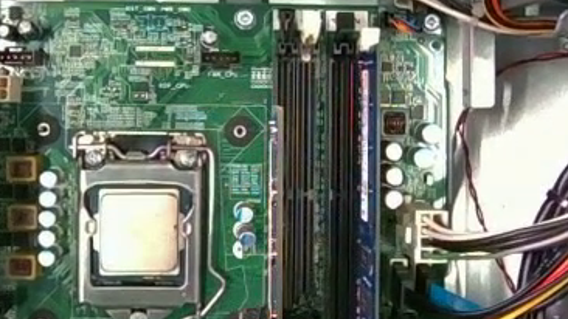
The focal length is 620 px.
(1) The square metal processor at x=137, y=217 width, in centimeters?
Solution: 3.0 cm
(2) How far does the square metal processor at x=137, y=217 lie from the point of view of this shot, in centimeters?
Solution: 23.1 cm
